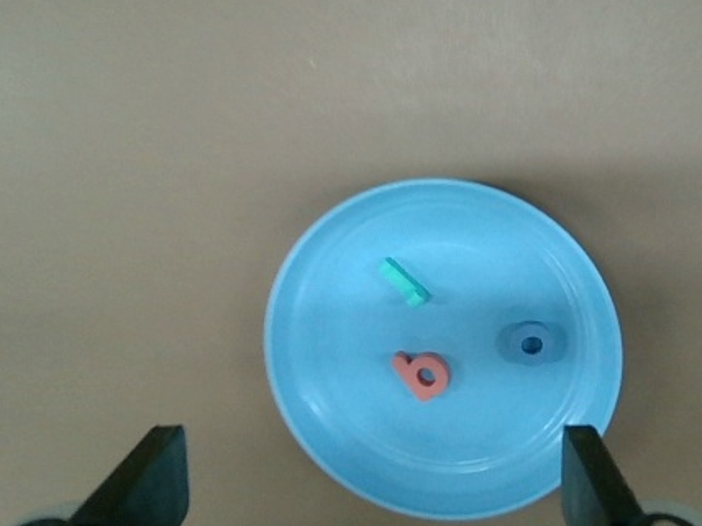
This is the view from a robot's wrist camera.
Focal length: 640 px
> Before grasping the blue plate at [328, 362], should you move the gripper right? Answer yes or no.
No
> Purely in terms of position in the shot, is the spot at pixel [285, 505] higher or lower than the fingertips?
In the shot, the spot at pixel [285, 505] appears lower than the fingertips.
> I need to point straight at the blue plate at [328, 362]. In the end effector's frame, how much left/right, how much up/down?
It's 42 millimetres left and 52 millimetres down in the gripper's frame.
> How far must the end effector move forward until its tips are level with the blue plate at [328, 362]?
205 millimetres more.
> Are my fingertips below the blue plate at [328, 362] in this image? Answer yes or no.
Yes.
